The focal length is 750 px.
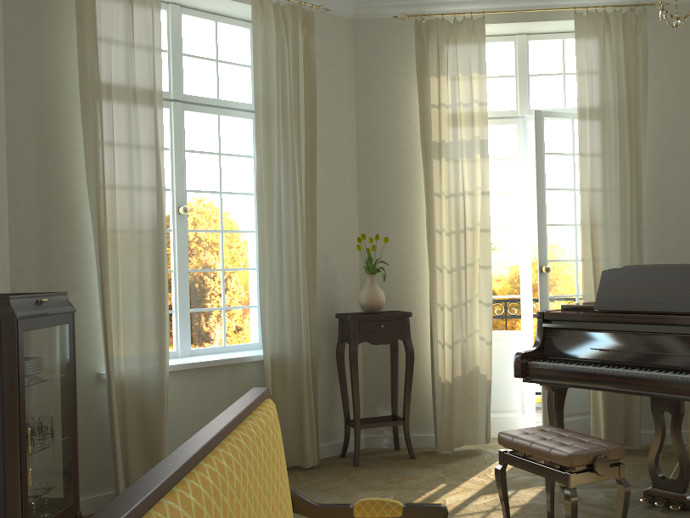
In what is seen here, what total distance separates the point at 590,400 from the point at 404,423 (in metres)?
1.47

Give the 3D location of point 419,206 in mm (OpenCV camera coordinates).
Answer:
(606, -422, 6092)

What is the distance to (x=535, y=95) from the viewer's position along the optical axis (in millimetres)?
6334

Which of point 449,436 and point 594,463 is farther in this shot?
point 449,436

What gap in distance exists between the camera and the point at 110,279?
183 inches

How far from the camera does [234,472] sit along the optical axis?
171 cm

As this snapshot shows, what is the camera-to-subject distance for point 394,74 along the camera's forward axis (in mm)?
6123

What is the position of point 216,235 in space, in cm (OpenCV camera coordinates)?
(-96, -17, 565)

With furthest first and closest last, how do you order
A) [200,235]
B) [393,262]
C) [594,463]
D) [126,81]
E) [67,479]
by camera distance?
[393,262] → [200,235] → [126,81] → [67,479] → [594,463]

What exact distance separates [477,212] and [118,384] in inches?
118

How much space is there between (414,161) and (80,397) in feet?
10.2

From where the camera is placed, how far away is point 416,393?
6.08 m

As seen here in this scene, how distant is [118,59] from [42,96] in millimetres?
508

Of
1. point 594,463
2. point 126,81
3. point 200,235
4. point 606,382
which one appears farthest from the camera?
point 200,235

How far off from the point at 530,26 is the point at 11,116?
13.1 ft

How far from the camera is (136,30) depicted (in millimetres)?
4769

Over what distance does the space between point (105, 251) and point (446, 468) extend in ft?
9.22

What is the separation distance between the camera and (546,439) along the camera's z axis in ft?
12.6

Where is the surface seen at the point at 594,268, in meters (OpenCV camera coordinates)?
(1.91, 0.07, 5.70)

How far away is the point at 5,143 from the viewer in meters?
4.41

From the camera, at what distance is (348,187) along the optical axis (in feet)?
19.9

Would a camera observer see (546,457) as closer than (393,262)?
Yes

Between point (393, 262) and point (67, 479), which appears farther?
point (393, 262)
